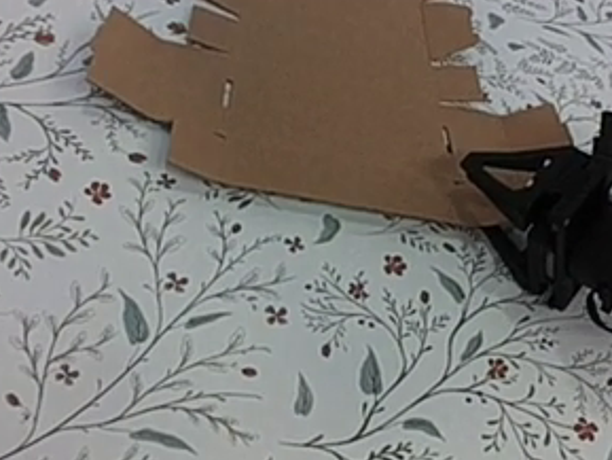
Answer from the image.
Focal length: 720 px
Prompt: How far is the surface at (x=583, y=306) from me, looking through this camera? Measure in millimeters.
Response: 499 mm

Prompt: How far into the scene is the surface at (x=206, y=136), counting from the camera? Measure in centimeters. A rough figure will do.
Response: 49 cm

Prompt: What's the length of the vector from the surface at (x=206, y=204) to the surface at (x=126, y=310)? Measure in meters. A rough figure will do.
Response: 0.09 m

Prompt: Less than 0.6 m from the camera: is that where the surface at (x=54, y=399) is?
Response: yes

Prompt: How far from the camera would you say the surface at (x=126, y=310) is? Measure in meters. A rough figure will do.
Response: 0.40 m

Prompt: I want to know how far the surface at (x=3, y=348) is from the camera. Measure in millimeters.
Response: 369 mm

